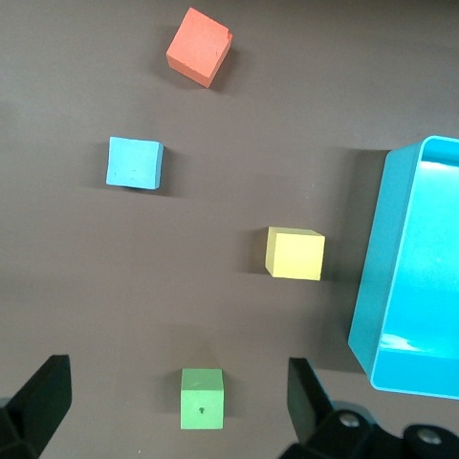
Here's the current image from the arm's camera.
Prompt: Using column numbers that increase to the right, is the column of the yellow cube @ 295,251 the bigger number compared with the block @ 199,48?
A. no B. yes
Response: B

Prompt: Which way would a fan aimed from the block @ 199,48 at the yellow cube @ 295,251 push the air, left or right as seen by the camera?
A. right B. left
Response: A

